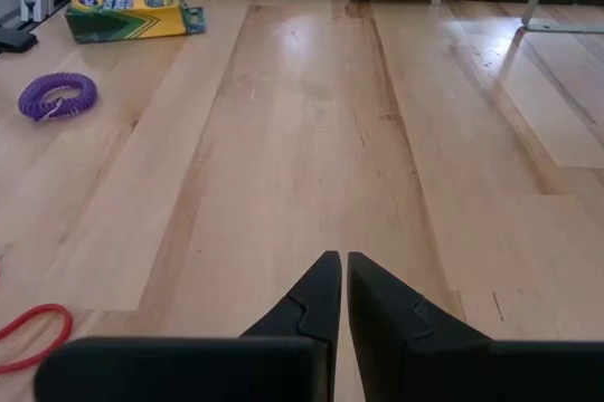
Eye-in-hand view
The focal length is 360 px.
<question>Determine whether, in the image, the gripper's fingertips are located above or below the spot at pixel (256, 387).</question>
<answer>above</answer>
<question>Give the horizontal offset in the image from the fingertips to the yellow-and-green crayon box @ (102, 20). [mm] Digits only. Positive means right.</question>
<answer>-201</answer>
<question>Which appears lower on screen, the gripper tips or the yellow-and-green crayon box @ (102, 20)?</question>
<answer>the gripper tips</answer>
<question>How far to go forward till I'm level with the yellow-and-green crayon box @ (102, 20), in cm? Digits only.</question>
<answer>26.2</answer>
